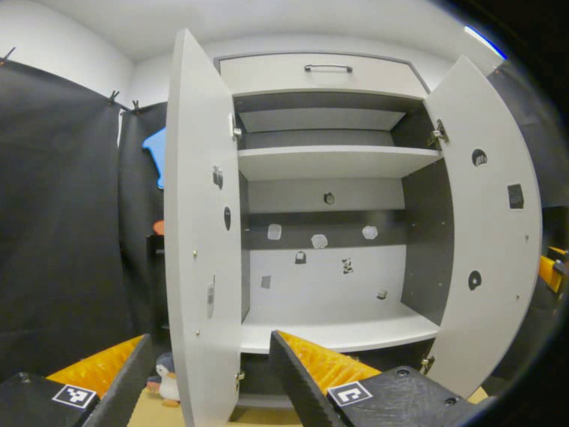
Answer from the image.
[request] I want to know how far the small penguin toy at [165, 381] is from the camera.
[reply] About 17.9 inches.
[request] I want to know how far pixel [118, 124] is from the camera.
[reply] About 36.1 inches.
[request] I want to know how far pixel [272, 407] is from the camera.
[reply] About 14.9 inches.
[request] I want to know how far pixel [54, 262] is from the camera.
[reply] About 20.7 inches.
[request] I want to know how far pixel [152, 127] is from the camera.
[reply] About 38.9 inches.
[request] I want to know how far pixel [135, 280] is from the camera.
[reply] About 34.0 inches.
